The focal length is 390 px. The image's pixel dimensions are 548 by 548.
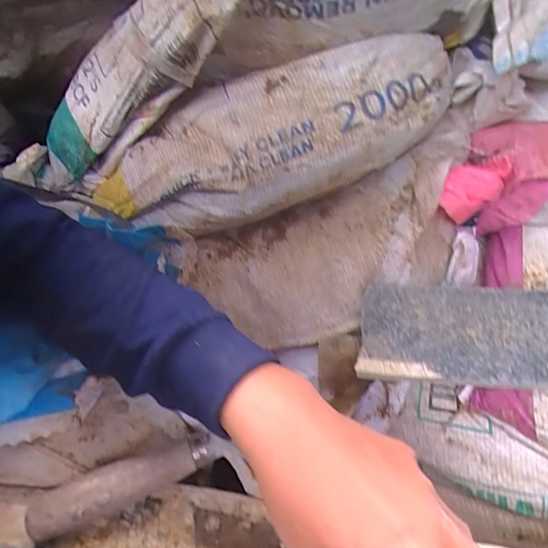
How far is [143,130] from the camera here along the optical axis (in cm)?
34.5

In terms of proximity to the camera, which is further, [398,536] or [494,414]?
[494,414]

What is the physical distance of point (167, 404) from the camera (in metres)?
0.248

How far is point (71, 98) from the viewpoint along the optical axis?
0.370 m

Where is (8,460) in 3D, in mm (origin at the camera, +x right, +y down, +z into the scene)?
(-195, 137, 289)

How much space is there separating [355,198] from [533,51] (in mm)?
164

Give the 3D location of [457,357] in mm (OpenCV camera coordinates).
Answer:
(129, 59, 276)

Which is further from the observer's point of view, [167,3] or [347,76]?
[347,76]

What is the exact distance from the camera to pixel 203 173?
31.2cm

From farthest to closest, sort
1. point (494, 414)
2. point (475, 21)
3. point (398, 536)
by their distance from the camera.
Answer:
1. point (475, 21)
2. point (494, 414)
3. point (398, 536)

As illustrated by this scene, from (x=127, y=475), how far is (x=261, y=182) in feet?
0.746

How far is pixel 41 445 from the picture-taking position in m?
0.293

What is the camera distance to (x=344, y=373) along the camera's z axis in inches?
12.80

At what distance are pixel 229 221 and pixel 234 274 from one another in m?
0.047

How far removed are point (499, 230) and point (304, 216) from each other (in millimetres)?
183

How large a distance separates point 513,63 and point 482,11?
0.104 meters

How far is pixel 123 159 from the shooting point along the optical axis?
35.6 centimetres

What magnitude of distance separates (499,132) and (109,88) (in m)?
0.350

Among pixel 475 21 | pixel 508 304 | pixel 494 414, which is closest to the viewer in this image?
pixel 508 304

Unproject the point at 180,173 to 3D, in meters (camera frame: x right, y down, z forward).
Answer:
(-0.076, -0.081, 0.318)

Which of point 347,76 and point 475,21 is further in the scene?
point 475,21

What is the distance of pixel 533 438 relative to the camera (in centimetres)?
29.0

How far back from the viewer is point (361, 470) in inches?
7.48
